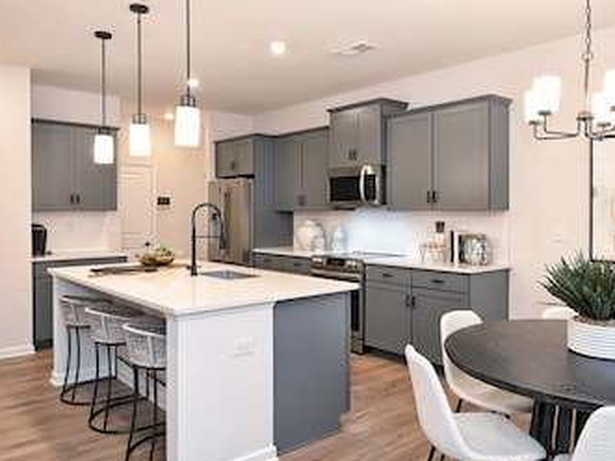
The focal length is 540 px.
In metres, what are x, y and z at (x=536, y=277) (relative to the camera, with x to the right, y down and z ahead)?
(1.83, 0.37, 4.25)

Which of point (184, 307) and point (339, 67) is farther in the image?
point (339, 67)

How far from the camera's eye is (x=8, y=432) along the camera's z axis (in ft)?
11.2

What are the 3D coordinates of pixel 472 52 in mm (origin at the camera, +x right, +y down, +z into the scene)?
(1377, -1474, 4379)

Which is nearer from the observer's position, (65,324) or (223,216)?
(65,324)

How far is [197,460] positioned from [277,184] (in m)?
4.30

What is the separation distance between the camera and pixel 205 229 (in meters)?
7.44

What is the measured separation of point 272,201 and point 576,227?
3.67 metres

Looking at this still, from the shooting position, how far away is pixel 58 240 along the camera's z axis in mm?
5893

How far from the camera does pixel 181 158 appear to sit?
7964 mm

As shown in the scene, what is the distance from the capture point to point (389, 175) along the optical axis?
5.14 meters

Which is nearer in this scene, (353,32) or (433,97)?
(353,32)

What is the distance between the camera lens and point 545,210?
416 cm

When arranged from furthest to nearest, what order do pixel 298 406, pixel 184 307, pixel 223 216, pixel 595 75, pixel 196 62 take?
pixel 223 216
pixel 196 62
pixel 595 75
pixel 298 406
pixel 184 307

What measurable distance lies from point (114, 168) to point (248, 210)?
155 centimetres

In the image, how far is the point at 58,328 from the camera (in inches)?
168

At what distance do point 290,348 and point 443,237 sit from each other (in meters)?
2.41

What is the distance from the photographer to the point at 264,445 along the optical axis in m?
2.91

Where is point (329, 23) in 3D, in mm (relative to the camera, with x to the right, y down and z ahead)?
(163, -1438, 3712)

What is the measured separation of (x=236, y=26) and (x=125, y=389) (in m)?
2.73

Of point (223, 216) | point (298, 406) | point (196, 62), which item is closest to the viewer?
point (298, 406)

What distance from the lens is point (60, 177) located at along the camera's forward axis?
566cm

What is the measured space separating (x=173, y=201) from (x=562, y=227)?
5.48 m
